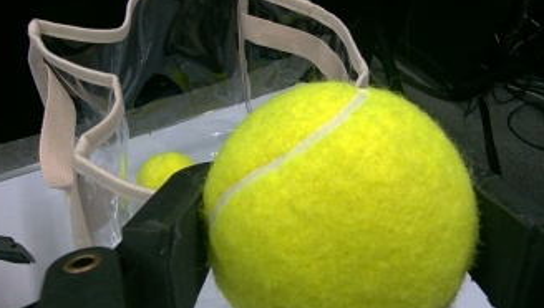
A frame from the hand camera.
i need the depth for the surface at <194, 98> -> Estimated at 48 centimetres.
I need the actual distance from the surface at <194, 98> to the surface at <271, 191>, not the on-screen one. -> It's about 43 centimetres.
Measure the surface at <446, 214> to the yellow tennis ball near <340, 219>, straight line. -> 2 centimetres or so.
